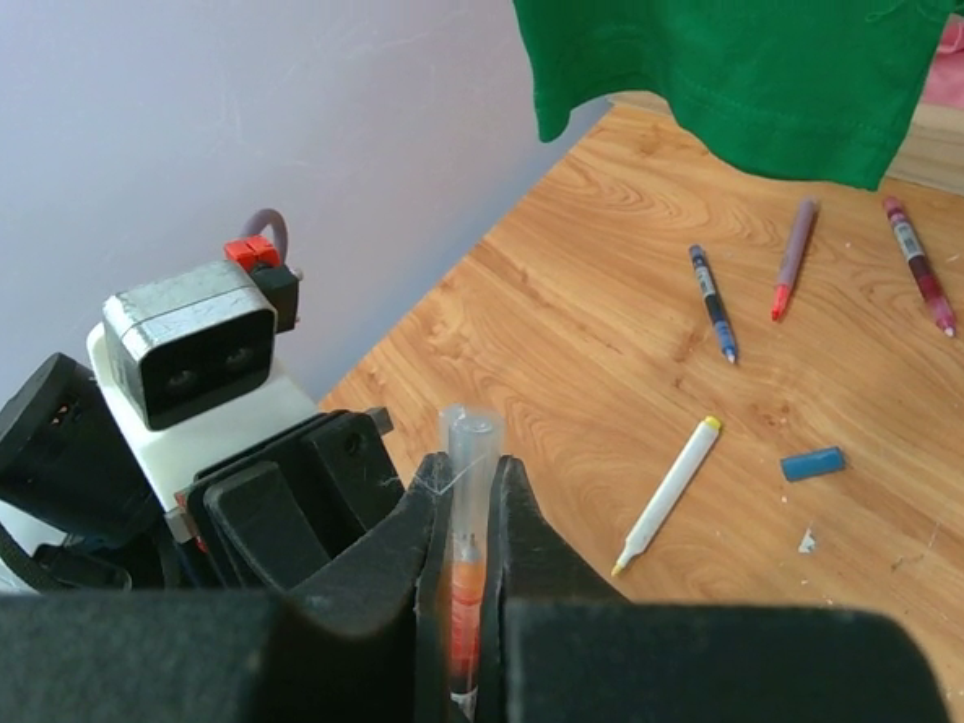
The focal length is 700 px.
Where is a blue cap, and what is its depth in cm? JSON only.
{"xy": [821, 462], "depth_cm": 36.7}
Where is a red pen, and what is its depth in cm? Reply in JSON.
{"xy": [903, 231], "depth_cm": 42.2}
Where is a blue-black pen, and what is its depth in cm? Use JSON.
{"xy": [698, 252], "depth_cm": 51.9}
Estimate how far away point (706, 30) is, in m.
0.226
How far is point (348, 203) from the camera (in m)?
0.691
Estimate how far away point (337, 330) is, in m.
0.742
